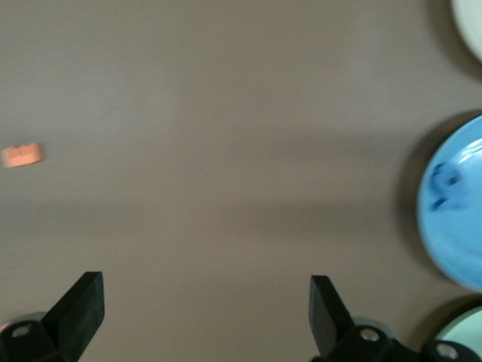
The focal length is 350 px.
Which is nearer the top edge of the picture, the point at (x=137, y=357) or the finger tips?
the finger tips
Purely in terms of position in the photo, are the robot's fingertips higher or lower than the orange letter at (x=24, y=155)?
lower
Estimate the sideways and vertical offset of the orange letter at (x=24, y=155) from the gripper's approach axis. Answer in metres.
left 0.207 m, up 0.048 m
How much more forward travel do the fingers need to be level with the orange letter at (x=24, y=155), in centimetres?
20.9 cm
